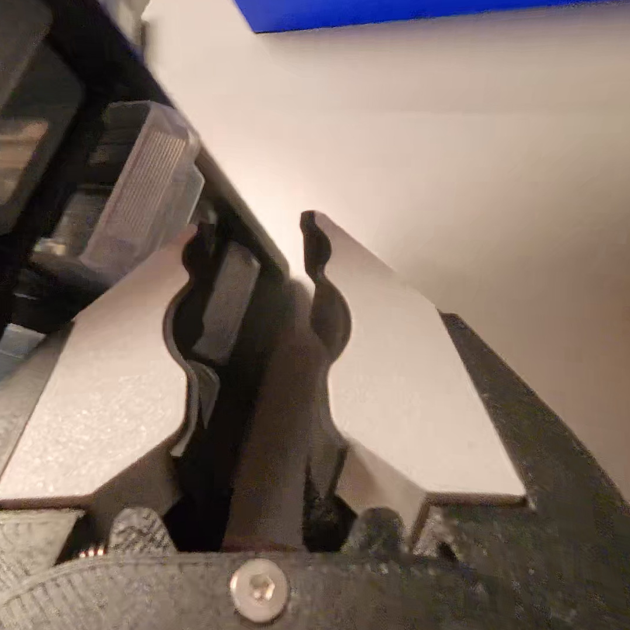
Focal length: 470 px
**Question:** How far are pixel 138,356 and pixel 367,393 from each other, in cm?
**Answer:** 4.1 cm

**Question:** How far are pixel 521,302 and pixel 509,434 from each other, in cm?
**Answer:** 17.7 cm

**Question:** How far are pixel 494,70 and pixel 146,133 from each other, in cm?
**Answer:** 24.4 cm

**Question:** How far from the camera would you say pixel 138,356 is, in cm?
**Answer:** 8.3 cm

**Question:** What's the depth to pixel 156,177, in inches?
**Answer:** 5.3 in

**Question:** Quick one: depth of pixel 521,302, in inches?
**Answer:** 9.4 in

